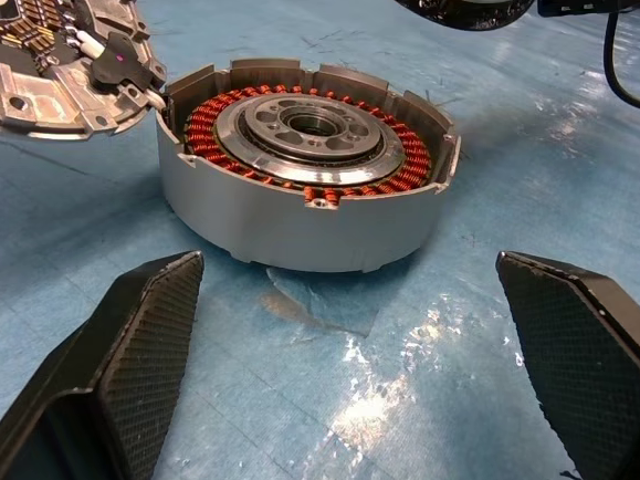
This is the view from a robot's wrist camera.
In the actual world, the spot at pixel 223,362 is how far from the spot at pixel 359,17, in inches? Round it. 14 inches
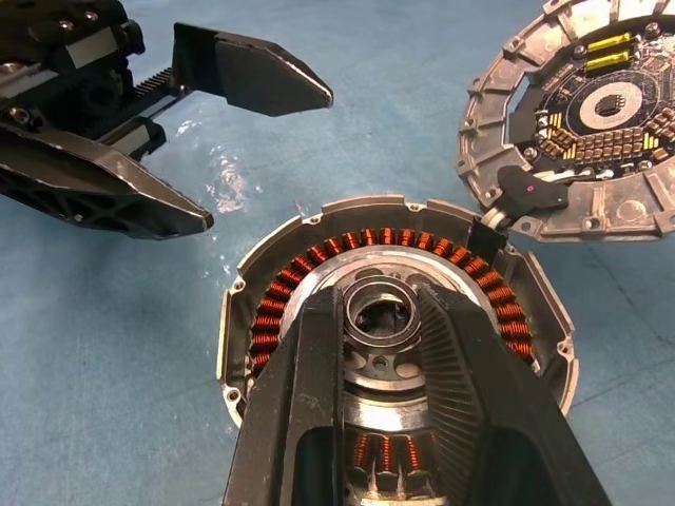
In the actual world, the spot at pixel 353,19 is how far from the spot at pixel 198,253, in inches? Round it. 10 inches
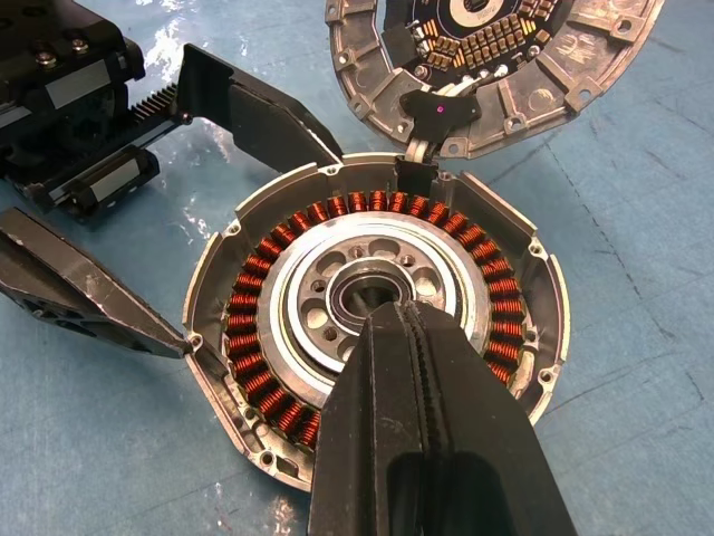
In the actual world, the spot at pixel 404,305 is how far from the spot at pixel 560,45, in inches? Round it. 3 inches
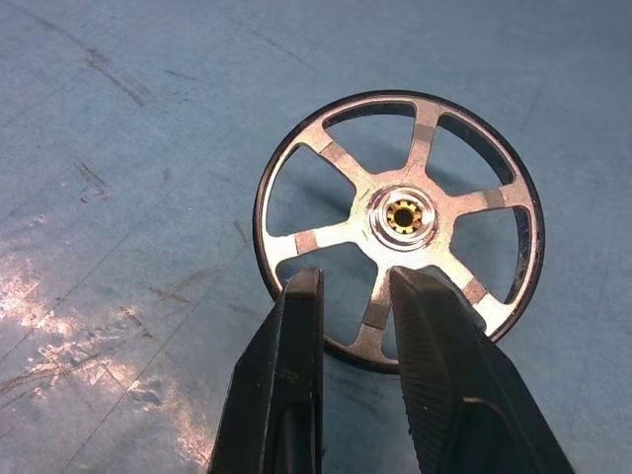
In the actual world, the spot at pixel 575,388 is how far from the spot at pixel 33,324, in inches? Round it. 7 inches
